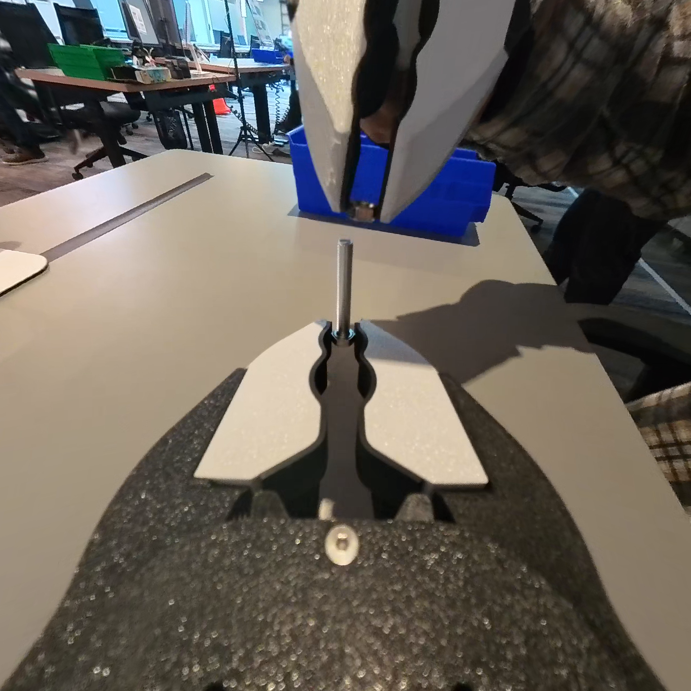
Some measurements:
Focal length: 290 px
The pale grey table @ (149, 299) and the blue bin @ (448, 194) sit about 0.389 metres from each other.
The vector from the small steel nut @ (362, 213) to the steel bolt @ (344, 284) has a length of 0.025 metres.
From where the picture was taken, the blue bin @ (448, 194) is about 0.398 metres away.
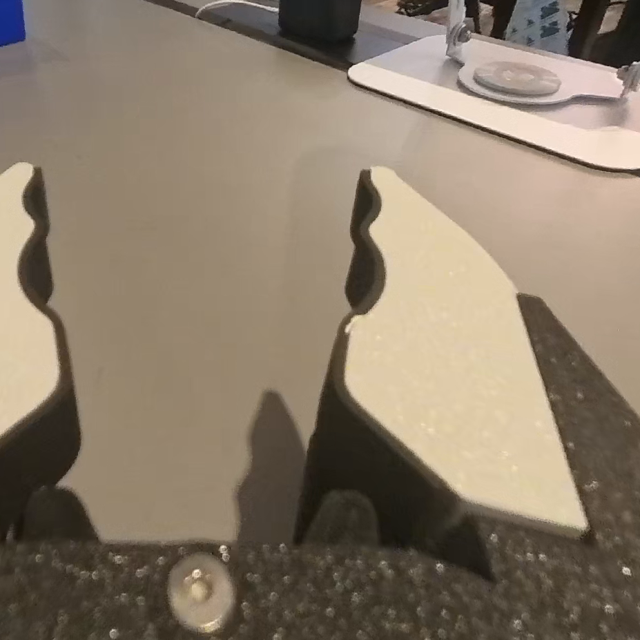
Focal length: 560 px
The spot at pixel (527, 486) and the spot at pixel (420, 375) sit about 0.017 metres from each other.
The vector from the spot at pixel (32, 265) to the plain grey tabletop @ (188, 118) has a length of 0.333 metres.
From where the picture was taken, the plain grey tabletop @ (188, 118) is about 0.383 metres away.
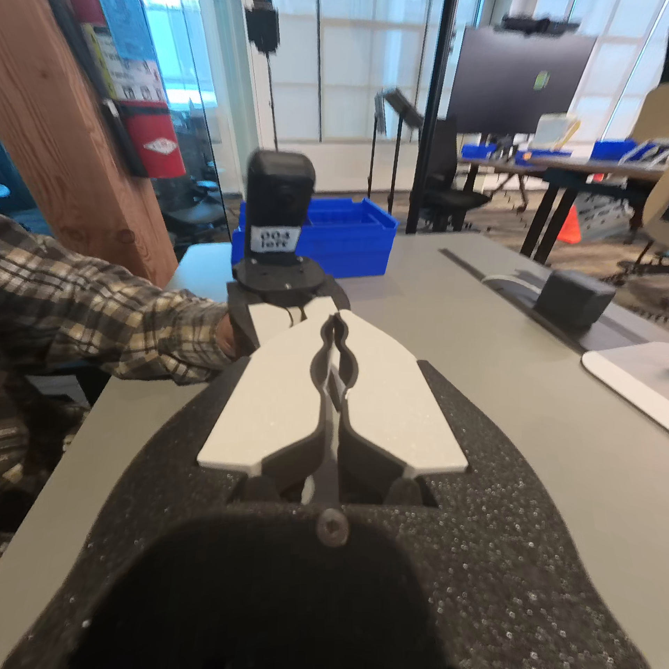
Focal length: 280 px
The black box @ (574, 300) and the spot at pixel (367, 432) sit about 0.484 metres from each other.
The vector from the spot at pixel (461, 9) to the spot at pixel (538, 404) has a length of 6.055 metres.
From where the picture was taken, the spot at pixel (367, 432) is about 0.070 metres away.
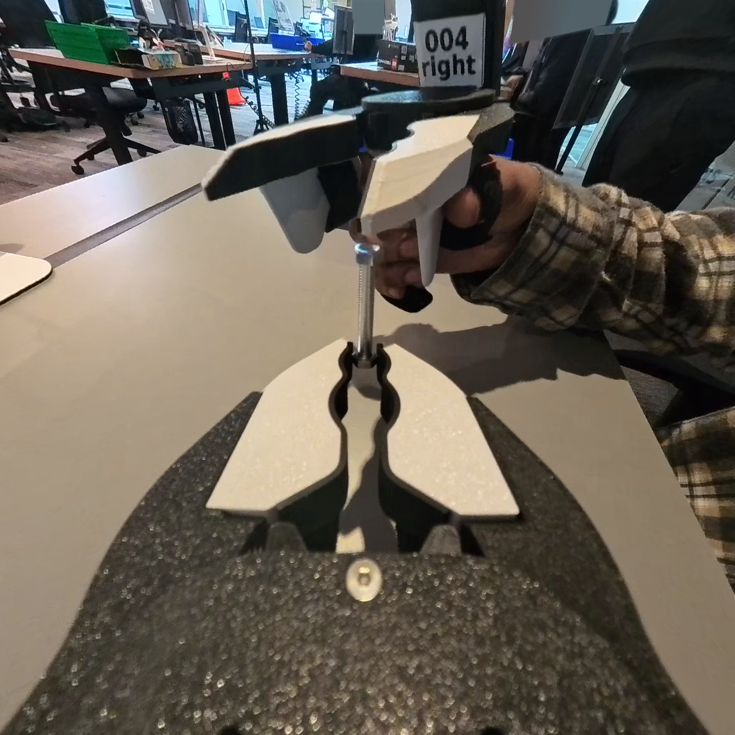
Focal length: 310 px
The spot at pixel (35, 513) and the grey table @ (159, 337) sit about 0.144 metres from each other.
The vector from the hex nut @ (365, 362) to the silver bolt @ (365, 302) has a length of 0.026 metres.
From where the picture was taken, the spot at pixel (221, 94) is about 2.615 metres away.
